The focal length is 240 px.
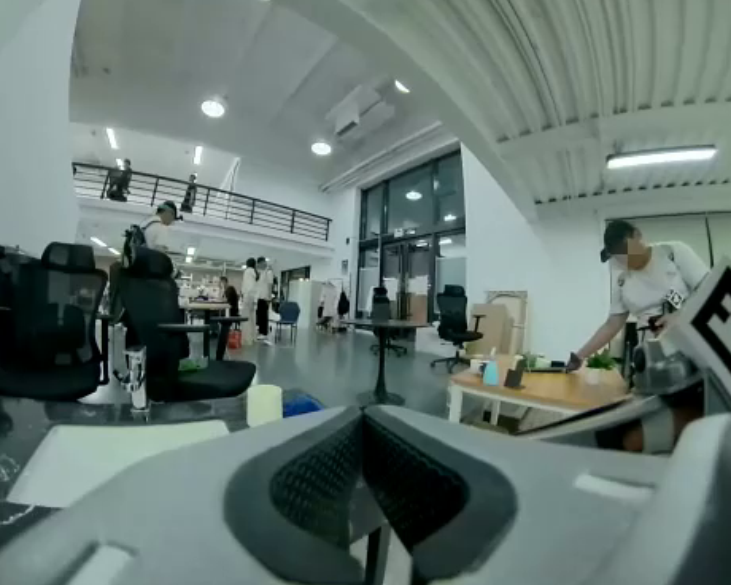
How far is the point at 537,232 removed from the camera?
11.395ft

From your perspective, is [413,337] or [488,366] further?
[413,337]

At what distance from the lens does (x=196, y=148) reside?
15.737 ft

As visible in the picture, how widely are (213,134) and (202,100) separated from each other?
89.7 centimetres

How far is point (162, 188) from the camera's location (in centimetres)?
434.4

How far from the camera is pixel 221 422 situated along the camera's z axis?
503mm

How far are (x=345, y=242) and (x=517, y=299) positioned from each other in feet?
15.49

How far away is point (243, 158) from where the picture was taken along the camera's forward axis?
547.4cm

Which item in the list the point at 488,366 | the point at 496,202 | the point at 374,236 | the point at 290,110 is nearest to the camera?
the point at 488,366

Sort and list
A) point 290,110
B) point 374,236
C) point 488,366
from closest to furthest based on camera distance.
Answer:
1. point 488,366
2. point 290,110
3. point 374,236

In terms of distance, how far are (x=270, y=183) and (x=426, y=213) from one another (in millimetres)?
4367

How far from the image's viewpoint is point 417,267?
5596 millimetres

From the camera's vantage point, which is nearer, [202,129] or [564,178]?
[564,178]

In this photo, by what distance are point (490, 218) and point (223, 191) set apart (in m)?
6.09

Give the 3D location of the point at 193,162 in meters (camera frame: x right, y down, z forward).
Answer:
(-4.489, -3.404, 4.994)

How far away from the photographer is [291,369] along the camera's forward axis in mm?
2860

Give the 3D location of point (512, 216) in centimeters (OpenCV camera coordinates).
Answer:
(260.4, -133.8, 377.6)

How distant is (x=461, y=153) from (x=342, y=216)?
3703 millimetres

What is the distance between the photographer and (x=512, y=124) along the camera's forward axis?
1779mm

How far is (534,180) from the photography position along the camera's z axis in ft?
8.96

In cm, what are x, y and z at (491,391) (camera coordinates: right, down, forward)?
(68.7, 53.9, 116.5)

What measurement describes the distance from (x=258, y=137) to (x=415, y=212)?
4.57 metres

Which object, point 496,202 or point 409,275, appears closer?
point 496,202
